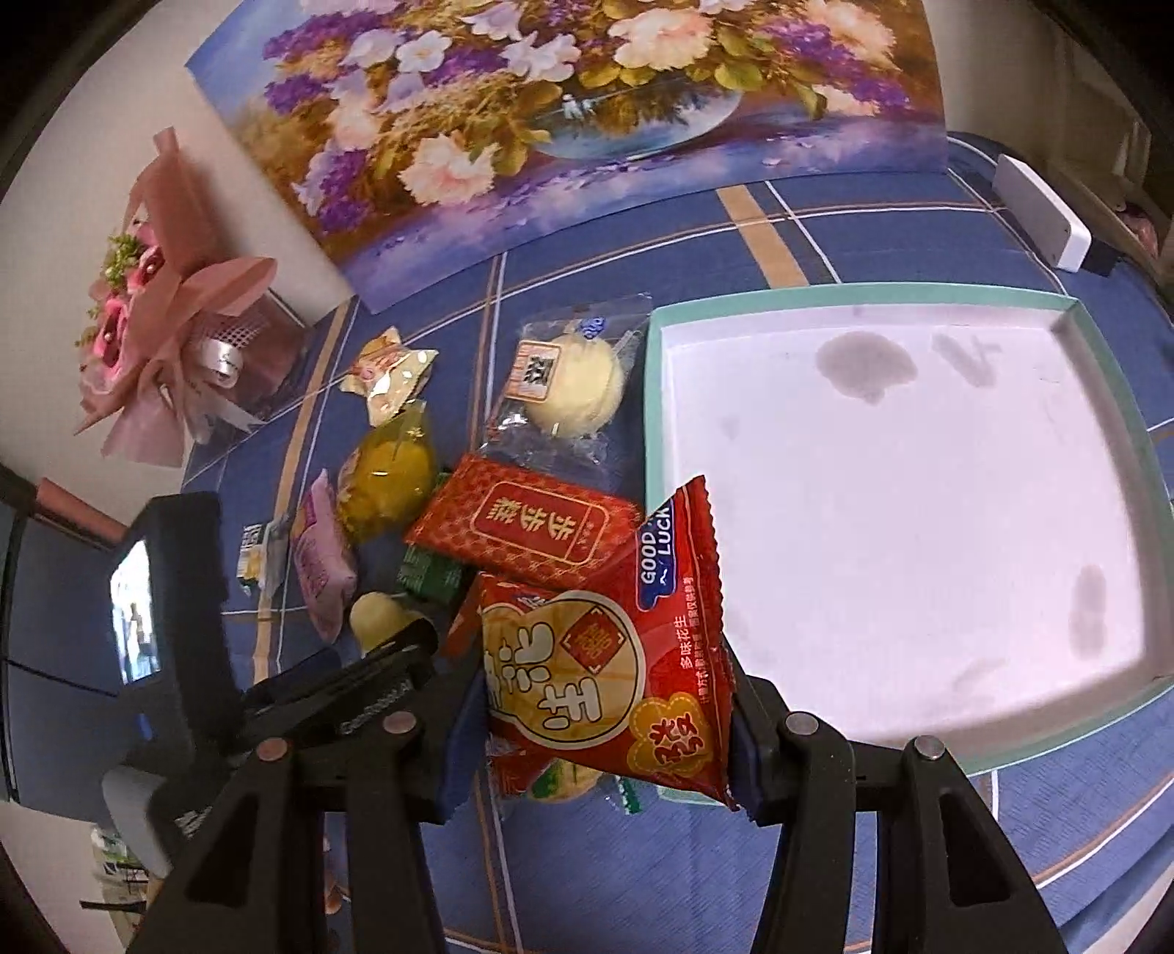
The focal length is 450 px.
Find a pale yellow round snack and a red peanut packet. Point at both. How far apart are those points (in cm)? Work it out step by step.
Pale yellow round snack: at (585, 392), depth ~ 21.2 cm
Red peanut packet: at (613, 674), depth ~ 8.9 cm
Gap in the image plane ~ 9.3 cm
Depth gap = 21.2 - 8.9 = 12.3 cm
Total distance = sqrt(gap in the image plane**2 + depth gap**2) = sqrt(9.3**2 + 12.3**2) = 15.4 cm
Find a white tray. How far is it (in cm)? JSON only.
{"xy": [939, 501], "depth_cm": 16.4}
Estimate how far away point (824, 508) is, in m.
0.185
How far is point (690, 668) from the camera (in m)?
0.085
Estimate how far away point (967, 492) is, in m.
0.159
